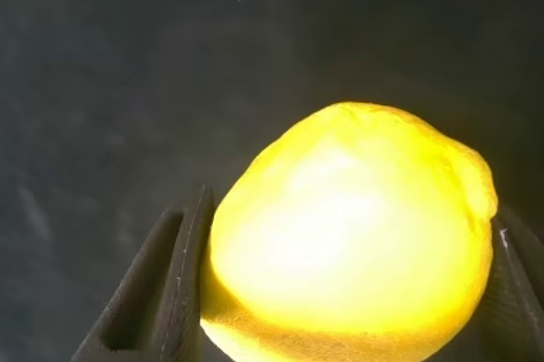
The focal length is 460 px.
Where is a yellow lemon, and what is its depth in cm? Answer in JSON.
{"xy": [350, 257], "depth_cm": 9.6}
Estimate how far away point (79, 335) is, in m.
0.23
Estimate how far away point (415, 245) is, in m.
0.10
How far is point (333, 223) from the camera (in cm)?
9.7
